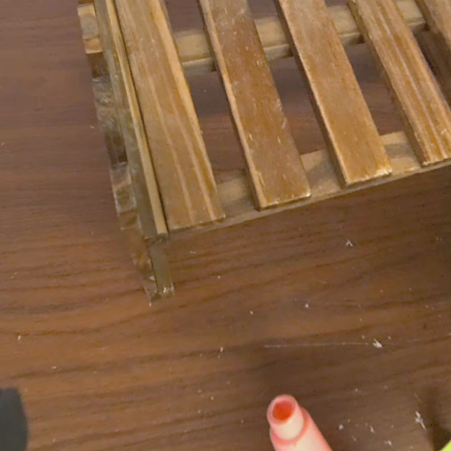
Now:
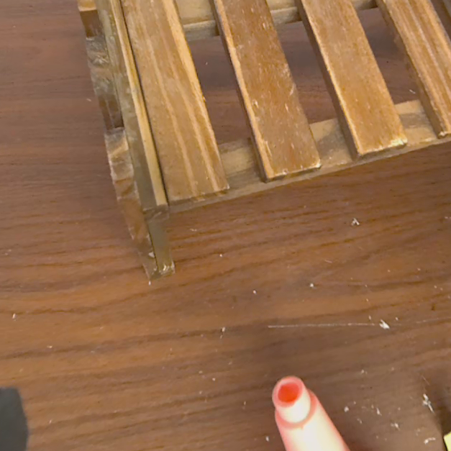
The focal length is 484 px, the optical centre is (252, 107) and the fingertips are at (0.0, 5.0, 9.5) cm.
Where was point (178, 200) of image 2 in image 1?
[177, 228]
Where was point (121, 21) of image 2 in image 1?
[124, 61]
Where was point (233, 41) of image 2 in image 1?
[229, 78]
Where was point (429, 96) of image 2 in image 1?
[412, 128]
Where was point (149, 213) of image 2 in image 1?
[151, 241]
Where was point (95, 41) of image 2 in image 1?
[101, 81]
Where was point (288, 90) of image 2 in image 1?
[280, 124]
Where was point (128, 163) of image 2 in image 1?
[131, 196]
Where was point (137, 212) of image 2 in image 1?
[139, 240]
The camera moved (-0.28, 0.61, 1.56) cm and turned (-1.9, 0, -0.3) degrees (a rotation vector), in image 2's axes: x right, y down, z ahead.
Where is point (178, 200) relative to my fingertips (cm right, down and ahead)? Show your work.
Same point in image 1: (177, 228)
Lens distortion: small, but non-square pixels can throw off triangulation
Depth ≈ 18.5 cm
Right of the camera ≈ -2.8 cm
Down from the camera ≈ 3.3 cm
From the fingertips = (right, down, depth) − fingertips = (-2.8, 3.3, 18.5) − (0.0, 5.0, 9.5) = (-2.8, -1.7, 9.0) cm
Between the fingers? no
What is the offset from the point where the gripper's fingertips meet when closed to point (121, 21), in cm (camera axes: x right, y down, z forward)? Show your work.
Same point in image 1: (124, 61)
Lens distortion: small, but non-square pixels can throw off triangulation
Depth ≈ 21.1 cm
Right of the camera ≈ -5.7 cm
Down from the camera ≈ -3.5 cm
From the fingertips = (right, down, depth) − fingertips = (-5.7, -3.5, 21.1) − (0.0, 5.0, 9.5) = (-5.7, -8.5, 11.6) cm
Between the fingers? no
